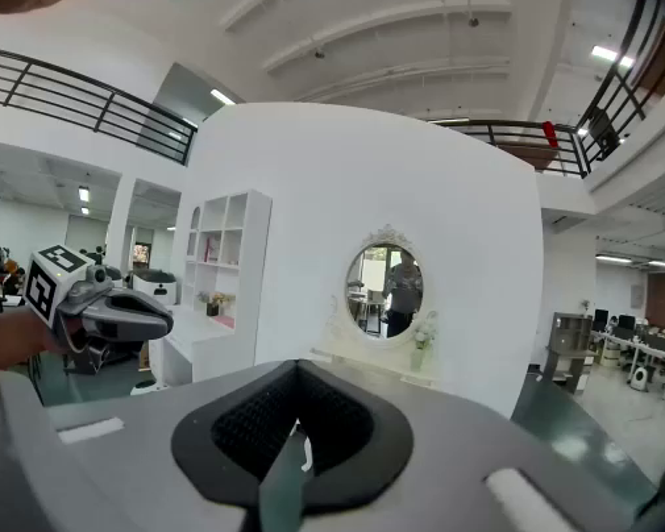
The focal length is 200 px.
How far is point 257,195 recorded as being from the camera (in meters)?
1.48

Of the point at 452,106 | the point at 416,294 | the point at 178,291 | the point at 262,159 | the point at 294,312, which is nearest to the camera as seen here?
the point at 416,294

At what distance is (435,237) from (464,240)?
16.3cm

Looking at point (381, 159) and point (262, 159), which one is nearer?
point (381, 159)

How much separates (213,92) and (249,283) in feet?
14.97

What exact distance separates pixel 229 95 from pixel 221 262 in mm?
4247

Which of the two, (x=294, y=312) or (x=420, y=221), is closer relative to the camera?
(x=420, y=221)

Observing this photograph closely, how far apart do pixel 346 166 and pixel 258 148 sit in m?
1.06

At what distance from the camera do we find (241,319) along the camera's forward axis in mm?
1430

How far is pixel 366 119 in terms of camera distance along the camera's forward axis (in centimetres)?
130.9

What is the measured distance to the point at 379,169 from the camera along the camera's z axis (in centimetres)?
124.3

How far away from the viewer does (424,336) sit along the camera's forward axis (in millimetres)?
989

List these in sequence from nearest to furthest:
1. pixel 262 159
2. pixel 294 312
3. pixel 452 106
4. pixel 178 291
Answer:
pixel 294 312 < pixel 262 159 < pixel 178 291 < pixel 452 106

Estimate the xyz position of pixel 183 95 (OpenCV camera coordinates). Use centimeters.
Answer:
(-298.1, -365.5, 262.4)

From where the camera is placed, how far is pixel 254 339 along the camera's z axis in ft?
5.16

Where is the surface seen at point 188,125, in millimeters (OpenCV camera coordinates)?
(-2419, -2491, 2442)

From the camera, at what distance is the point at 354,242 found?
1282 millimetres

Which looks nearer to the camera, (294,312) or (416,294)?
(416,294)

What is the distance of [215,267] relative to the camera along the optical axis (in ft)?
5.99

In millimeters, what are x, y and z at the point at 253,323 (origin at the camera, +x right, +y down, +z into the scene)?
(-654, 491, 1547)

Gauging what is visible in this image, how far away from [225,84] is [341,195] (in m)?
4.25

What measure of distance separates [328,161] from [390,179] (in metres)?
0.50

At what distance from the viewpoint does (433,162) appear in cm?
111.7
